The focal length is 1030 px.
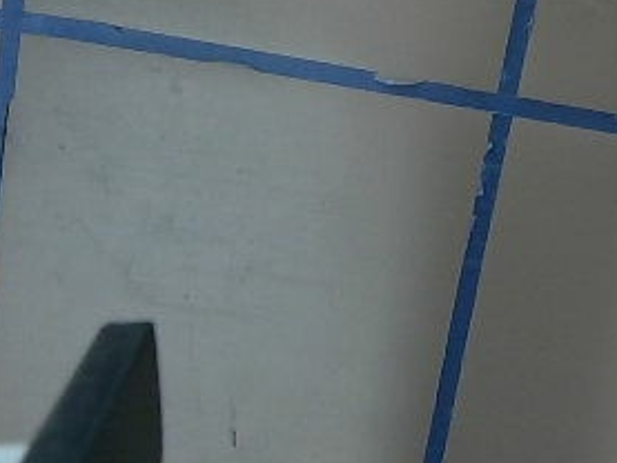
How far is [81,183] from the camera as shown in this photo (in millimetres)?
510

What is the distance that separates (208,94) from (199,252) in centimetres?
7.8

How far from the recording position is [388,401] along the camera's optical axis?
20.51 inches

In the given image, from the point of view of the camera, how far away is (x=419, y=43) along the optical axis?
481 mm

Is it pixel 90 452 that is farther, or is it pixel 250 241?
pixel 250 241

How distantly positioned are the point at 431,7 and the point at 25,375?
26.8 centimetres

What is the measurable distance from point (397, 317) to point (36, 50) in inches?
8.53

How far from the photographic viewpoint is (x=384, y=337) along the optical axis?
1.690ft

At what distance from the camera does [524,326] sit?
1.671ft

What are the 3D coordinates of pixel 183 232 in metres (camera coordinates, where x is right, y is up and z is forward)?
(-0.060, 0.000, 0.511)

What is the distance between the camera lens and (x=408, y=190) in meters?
0.499

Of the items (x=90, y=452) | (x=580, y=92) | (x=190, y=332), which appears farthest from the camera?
(x=190, y=332)

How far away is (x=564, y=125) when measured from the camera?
0.487 metres

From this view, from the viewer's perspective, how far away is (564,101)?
0.483 m

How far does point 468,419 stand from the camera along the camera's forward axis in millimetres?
520

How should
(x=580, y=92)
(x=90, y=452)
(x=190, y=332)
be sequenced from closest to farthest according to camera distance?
(x=90, y=452)
(x=580, y=92)
(x=190, y=332)

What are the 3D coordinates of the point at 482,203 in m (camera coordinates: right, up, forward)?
(0.084, 0.013, 0.498)

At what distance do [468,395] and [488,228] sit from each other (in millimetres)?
84

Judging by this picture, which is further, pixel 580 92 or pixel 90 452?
pixel 580 92

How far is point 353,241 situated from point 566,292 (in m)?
0.108

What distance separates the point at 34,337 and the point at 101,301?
38 millimetres

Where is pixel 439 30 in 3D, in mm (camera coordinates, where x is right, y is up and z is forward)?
(62, 95, 479)
